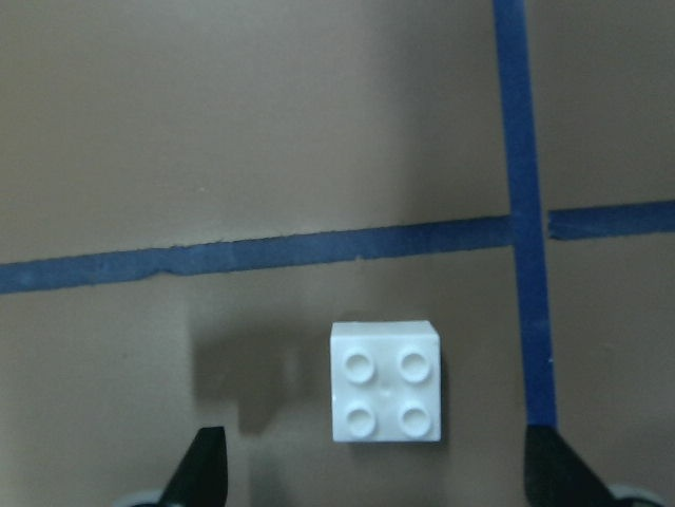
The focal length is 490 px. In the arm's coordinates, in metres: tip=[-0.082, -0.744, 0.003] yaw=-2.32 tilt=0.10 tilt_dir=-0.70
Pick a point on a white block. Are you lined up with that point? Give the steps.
White block: pixel (385, 363)
Going straight down, the gripper lands at: (378, 431)
Gap right in the picture ~ 0.002 m
Gap up in the picture ~ 0.025 m
Picture right, in the arm's axes = (cos(yaw), sin(yaw)) = (cos(-2.32), sin(-2.32)) = (-0.681, -0.732)
Picture up, in the arm's axes = (-sin(yaw), cos(yaw)) = (0.732, -0.681)
Move = gap right * picture right + gap up * picture up = 0.002 * (-0.681, -0.732) + 0.025 * (0.732, -0.681) = (0.017, -0.018) m
Target = tip + move = (-0.082, -0.744) + (0.017, -0.018) = (-0.065, -0.762) m
Distance to move = sqrt(0.017**2 + (-0.018)**2) = 0.025 m
Lined up (within 0.02 m)? 0.025 >= 0.02, so no
